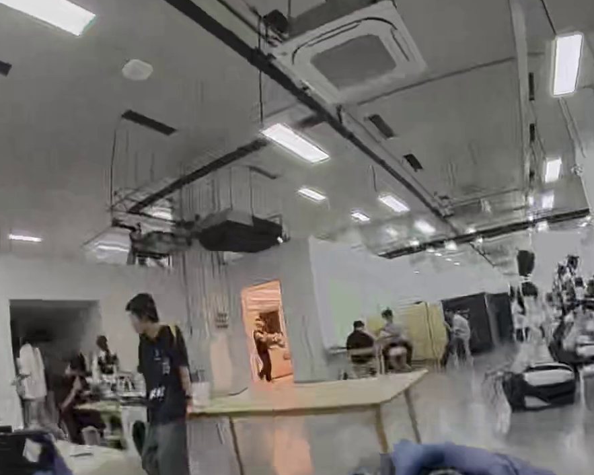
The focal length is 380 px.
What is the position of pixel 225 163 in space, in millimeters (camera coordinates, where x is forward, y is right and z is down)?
(5615, -1083, -1093)

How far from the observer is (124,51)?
4.895m

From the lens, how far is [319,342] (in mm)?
7211

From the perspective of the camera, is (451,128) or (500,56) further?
(451,128)

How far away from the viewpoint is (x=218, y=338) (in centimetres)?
819.2

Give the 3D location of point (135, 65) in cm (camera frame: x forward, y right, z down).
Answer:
(284.2, -137.6, -139.9)

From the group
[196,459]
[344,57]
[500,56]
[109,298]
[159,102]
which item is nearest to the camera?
[196,459]

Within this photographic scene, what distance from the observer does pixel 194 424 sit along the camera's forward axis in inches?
105.23

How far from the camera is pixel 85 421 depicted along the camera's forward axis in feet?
11.252

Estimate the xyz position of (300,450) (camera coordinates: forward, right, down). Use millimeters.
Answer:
(3527, -60, 2152)

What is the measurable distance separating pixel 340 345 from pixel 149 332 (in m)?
5.501

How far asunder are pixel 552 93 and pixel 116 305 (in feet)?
26.465

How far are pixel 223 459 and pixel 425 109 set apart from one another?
6.777 m

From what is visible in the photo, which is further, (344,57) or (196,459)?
(344,57)

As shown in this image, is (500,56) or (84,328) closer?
(500,56)

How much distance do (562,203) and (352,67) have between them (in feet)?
21.796

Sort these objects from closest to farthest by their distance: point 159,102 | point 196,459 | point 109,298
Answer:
point 196,459 → point 159,102 → point 109,298

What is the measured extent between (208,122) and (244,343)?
460.6cm

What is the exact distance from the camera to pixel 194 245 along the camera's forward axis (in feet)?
28.664

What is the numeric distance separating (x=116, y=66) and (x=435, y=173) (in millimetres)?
7675

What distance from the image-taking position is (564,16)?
13.606ft

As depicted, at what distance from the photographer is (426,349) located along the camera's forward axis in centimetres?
732.6

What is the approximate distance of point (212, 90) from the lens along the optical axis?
239.95 inches
